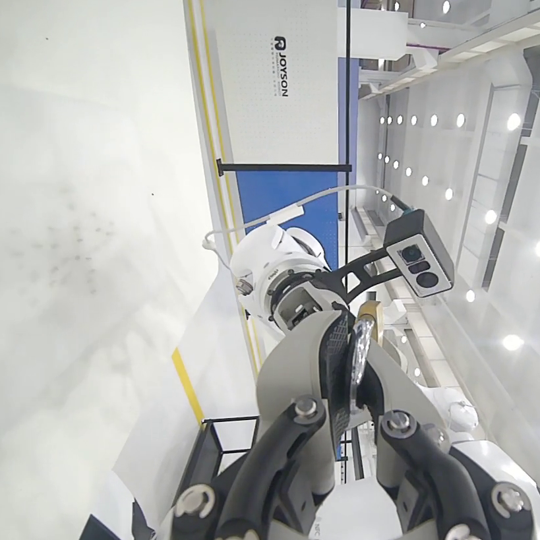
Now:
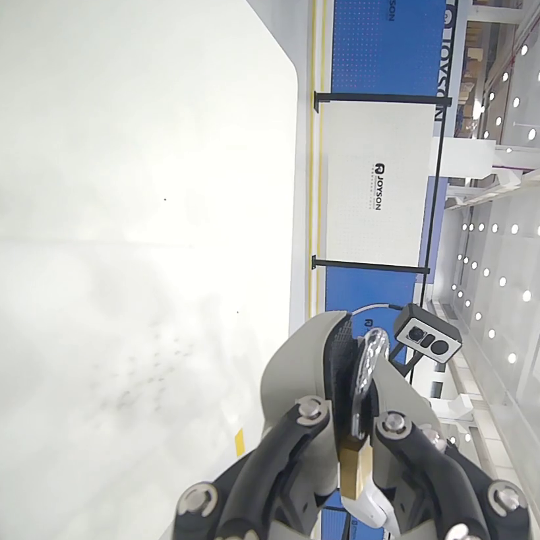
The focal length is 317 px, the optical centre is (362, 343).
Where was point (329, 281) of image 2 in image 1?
[241, 187]
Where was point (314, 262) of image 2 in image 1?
[221, 167]
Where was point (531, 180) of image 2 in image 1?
[447, 62]
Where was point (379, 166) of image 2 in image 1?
[279, 40]
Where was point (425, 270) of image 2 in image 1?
[346, 168]
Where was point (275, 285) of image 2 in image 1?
[189, 168]
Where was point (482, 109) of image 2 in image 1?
out of view
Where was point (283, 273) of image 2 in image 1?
[195, 155]
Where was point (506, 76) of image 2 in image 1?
out of view
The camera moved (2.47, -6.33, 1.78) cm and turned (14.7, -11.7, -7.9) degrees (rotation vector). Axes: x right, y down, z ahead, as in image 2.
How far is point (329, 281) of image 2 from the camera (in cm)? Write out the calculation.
Match in image 1: (241, 187)
Lens distortion: small
With the camera's turn undone = (241, 187) rotated by (-14.7, 11.7, 7.9) degrees = (332, 274)
Parallax in y = 274 - 281 = -7 px, too small to triangulate
Depth by eye ≈ 317.2 cm
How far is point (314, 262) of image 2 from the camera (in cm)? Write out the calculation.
Match in image 1: (221, 167)
Lens distortion: small
With the camera's turn undone = (221, 167) rotated by (-14.7, 11.7, 7.9) degrees = (319, 258)
Parallax in x = 319 - 314 = 5 px, too small to triangulate
Depth by eye ≈ 312.3 cm
